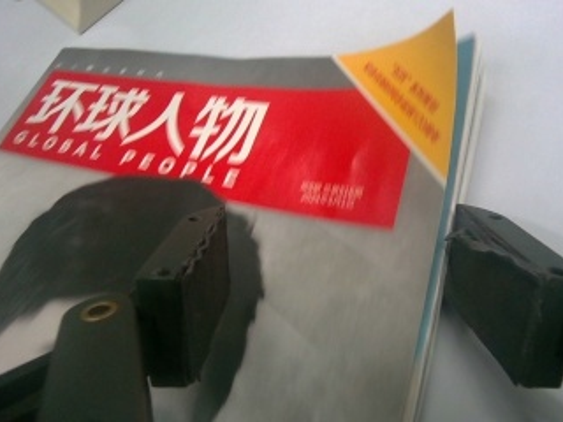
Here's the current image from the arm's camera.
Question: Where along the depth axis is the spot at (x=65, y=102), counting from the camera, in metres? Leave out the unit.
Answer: 0.189

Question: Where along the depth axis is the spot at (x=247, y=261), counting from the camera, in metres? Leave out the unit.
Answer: 0.113

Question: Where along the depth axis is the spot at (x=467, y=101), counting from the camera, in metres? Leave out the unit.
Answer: 0.114

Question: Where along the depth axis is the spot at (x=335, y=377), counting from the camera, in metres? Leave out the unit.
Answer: 0.100

